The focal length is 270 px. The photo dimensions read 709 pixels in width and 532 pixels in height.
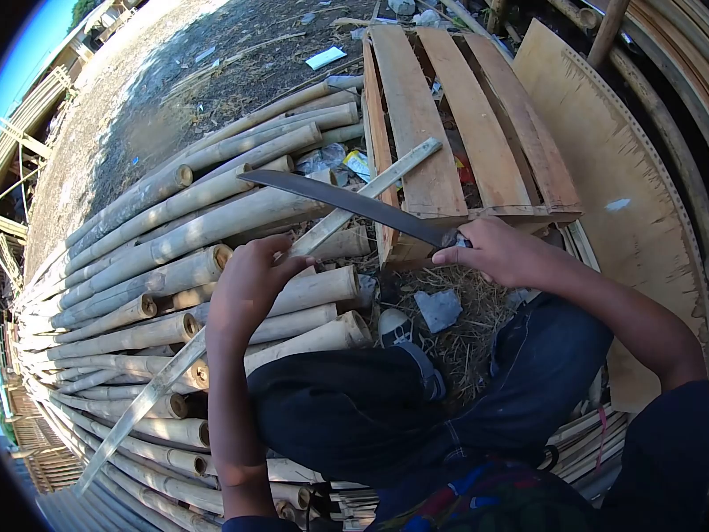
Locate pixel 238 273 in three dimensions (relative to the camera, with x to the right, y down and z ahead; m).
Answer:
(-0.112, 0.007, 0.246)

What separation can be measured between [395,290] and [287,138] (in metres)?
0.582

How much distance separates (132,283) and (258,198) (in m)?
0.511

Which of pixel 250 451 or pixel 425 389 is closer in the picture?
pixel 250 451

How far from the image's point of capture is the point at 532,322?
1.006 feet

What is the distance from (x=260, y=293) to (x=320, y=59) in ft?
4.276

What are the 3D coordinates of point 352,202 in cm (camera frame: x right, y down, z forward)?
(-0.3, -7.6, 32.3)

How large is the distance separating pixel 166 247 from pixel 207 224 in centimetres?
18.0

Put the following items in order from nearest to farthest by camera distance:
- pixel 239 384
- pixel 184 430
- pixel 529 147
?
pixel 239 384 → pixel 529 147 → pixel 184 430

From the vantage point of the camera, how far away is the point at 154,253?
2.096 feet

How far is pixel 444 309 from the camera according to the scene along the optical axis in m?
0.653

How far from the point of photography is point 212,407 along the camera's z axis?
248 mm

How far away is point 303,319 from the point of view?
0.593m

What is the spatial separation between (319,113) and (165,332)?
803 mm

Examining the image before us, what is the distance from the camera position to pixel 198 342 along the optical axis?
271 mm

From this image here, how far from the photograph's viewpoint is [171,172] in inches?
31.99

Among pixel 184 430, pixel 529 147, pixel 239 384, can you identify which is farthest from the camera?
pixel 184 430

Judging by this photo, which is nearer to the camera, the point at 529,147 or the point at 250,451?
the point at 250,451

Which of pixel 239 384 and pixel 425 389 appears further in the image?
pixel 425 389

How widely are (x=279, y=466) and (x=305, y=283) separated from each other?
0.407m

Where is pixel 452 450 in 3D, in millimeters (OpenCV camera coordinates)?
(167, 331, 381)

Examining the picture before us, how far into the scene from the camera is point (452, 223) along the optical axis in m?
0.352

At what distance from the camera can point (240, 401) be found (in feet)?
0.806
